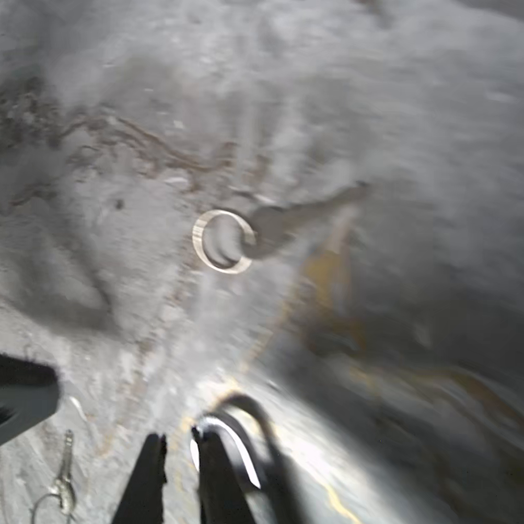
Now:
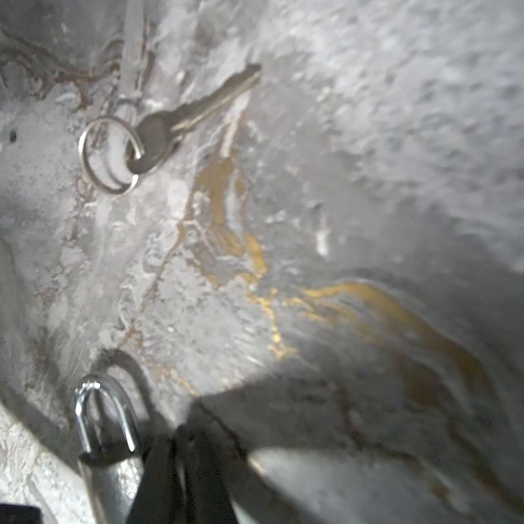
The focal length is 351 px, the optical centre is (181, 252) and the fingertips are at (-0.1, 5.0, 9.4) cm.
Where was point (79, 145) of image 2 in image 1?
[190, 224]
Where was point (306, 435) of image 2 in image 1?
[405, 497]
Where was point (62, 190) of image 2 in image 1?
[167, 256]
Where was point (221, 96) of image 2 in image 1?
[333, 205]
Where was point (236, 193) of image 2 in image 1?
[342, 283]
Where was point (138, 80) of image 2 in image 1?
[249, 177]
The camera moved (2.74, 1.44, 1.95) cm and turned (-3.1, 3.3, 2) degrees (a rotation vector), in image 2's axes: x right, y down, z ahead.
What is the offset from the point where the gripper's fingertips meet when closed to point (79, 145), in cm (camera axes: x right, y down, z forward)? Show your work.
Match in image 1: (190, 224)
Lens distortion: small
With the camera's turn undone = (190, 224) rotated by (3.1, -3.3, -2) degrees = (168, 205)
Disparity in x = 168 − 79 = 89 px
Pixels from centre = 168 − 181 = -13 px
Depth = (focal length × move right − pixels from centre × move ahead) / disparity = (351 × 2.74 − (-13) × 1.95) / 89 = (961.74 − (-25.35)) / 89 = 987.09 / 89 = 11.1 cm
Right of the camera ≈ -3.2 cm
Down from the camera ≈ -3.2 cm
From the fingertips = (right, down, depth) − fingertips = (-3.2, -3.2, 11.1) − (-0.1, 5.0, 9.4) = (-3.1, -8.2, 1.7) cm
If I closed now, would that point be between the fingertips? no
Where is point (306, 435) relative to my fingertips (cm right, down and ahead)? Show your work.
Match in image 1: (405, 497)
Lens distortion: small
With the camera's turn undone = (405, 497) rotated by (3.1, -3.3, -2) degrees = (378, 455)
Disparity in x = 378 − 306 = 72 px
Pixels from centre = 378 − 181 = 197 px
Depth = (focal length × move right − pixels from centre × move ahead) / disparity = (351 × 2.74 − 197 × 1.95) / 72 = (961.74 − 384.15) / 72 = 577.59 / 72 = 8.0 cm
Right of the camera ≈ 2.9 cm
Down from the camera ≈ 3.9 cm
From the fingertips = (right, down, depth) − fingertips = (2.9, 3.9, 8.0) − (-0.1, 5.0, 9.4) = (3.0, -1.1, -1.4) cm
If I closed now, would that point be between the fingertips? maybe
